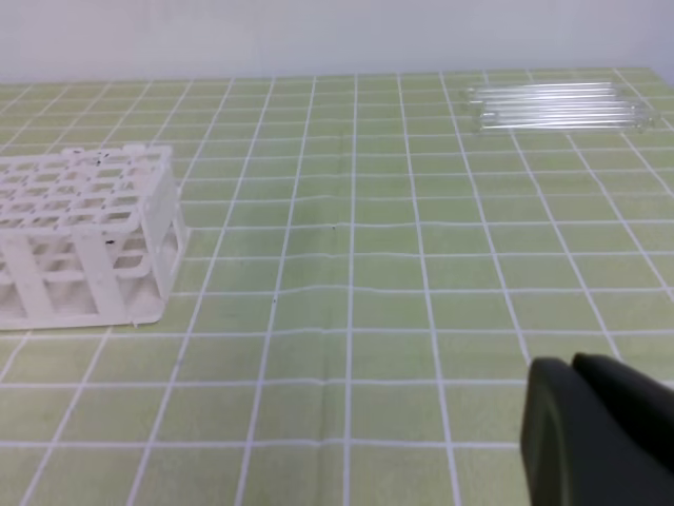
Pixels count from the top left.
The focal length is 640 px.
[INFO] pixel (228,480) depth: 29 centimeters
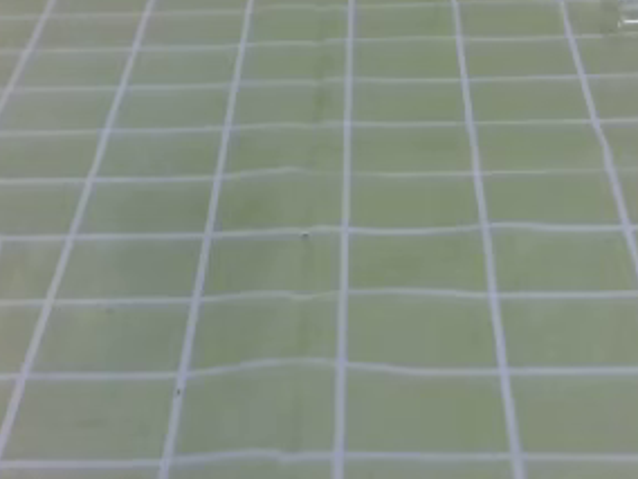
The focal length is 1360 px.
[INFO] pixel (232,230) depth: 47 centimeters
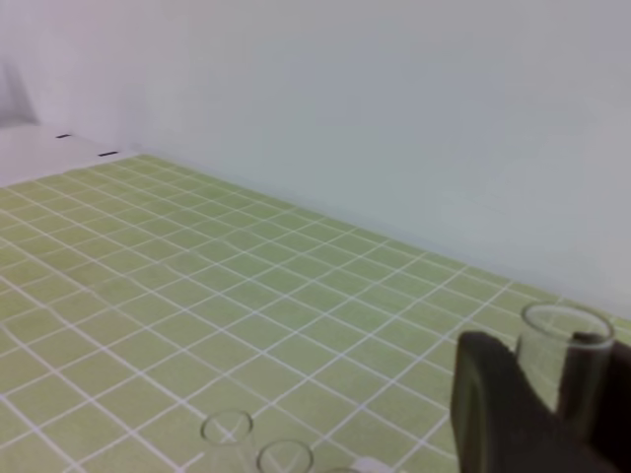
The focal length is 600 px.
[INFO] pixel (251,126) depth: 76 centimeters
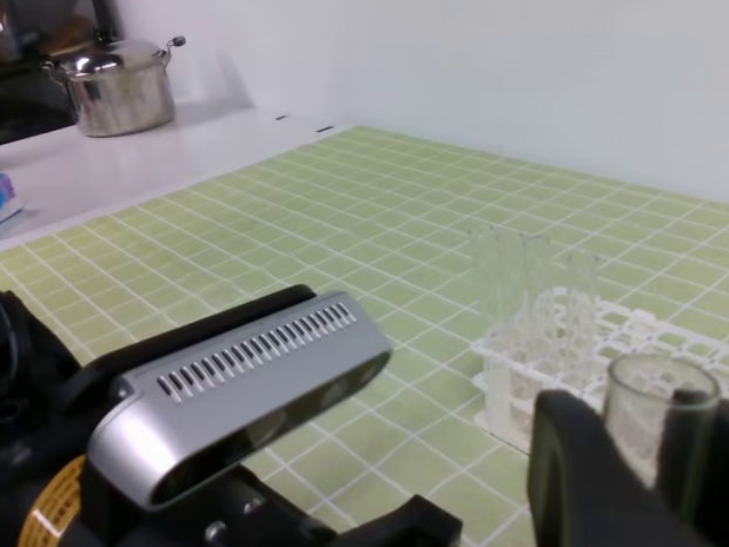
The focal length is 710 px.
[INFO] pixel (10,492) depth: 21 centimeters
